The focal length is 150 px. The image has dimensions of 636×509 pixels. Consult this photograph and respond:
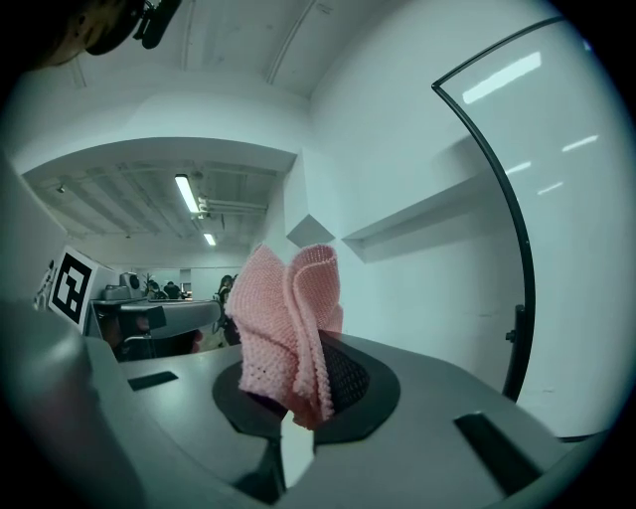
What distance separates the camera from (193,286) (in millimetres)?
4434

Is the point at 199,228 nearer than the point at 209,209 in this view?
No

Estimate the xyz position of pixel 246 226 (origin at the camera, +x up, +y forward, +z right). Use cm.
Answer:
(84.3, 405.5, -203.1)

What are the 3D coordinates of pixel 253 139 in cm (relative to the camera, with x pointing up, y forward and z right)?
(76.4, 80.1, -41.8)

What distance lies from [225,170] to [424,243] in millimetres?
2593

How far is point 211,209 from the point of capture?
2.421m

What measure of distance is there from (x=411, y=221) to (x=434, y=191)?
0.243 m

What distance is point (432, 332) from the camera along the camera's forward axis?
517 millimetres

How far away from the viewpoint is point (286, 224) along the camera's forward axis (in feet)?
3.634

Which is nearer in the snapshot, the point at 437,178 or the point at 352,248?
the point at 437,178

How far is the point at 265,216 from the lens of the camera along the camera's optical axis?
9.551ft

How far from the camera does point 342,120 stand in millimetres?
770

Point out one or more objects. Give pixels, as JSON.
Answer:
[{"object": "pink knitted cloth", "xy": [285, 324]}]

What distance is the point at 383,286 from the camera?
773mm

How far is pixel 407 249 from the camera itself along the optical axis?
2.124 ft

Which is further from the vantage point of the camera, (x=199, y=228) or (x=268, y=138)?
(x=199, y=228)

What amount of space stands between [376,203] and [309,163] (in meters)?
0.537

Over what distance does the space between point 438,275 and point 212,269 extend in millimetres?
6148
